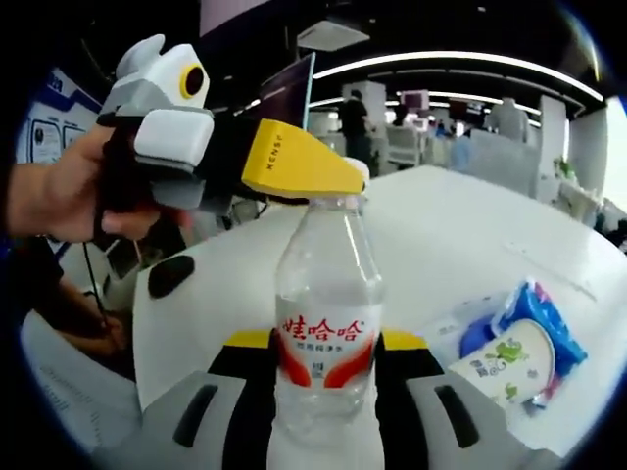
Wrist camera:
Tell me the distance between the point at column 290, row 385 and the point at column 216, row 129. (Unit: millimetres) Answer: Approx. 115 millimetres.
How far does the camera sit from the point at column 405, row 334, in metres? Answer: Approx. 0.092 metres.
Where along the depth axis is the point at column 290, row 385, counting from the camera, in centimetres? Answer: Approx. 8.1 centimetres.
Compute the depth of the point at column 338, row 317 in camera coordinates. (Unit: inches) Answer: Approx. 3.1 inches.
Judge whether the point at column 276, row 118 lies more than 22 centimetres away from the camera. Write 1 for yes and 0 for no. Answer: 1
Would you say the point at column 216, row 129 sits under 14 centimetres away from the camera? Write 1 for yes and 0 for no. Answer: 1
